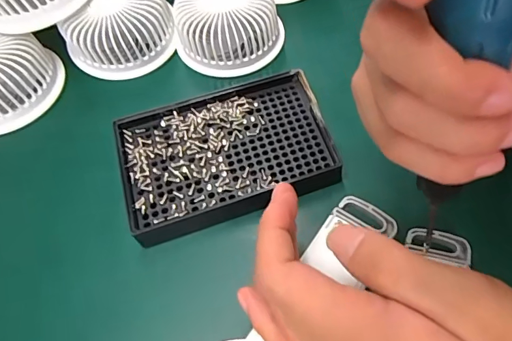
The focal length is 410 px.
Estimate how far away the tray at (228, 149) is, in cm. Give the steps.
Endpoints: (123, 192), (326, 126)
True size ~ 14.6 cm
Apparent size = sqrt((326 - 123)**2 + (192 - 126)**2) = 213 px
Depth = focal length * true size / apparent size = 410 * 14.6 / 213 = 28.1 cm
